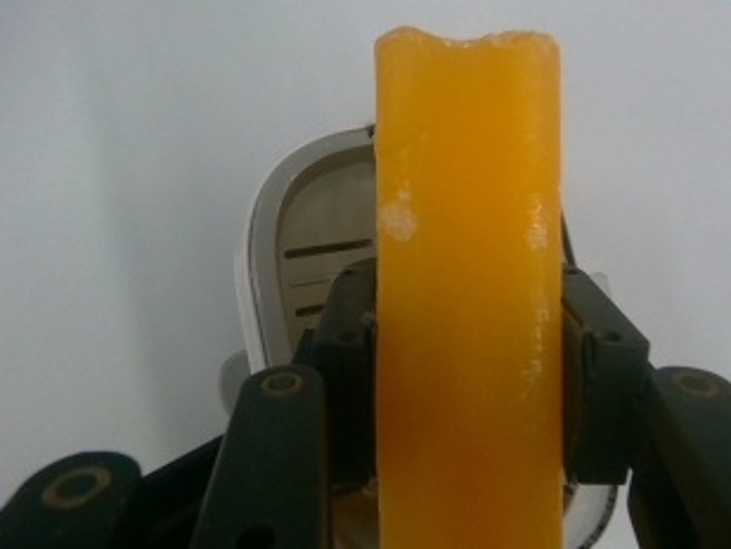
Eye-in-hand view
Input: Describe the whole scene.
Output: A dark gripper with jointed fingers holds a long, smooth orange block that looks waxy and has an uneven top edge. Behind it is a rounded grey and white object with dark slots, partly hidden by the block. The background is a plain, pale surface.
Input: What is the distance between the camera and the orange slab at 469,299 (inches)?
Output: approximately 3.0 inches
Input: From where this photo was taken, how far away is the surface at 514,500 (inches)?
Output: approximately 3.0 inches
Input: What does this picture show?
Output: It shows a gripper holding a long orange block in front of a rounded grey and white object on a pale surface.
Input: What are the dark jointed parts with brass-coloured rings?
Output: Gripper fingers
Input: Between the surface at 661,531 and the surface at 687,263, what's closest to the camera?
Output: the surface at 661,531
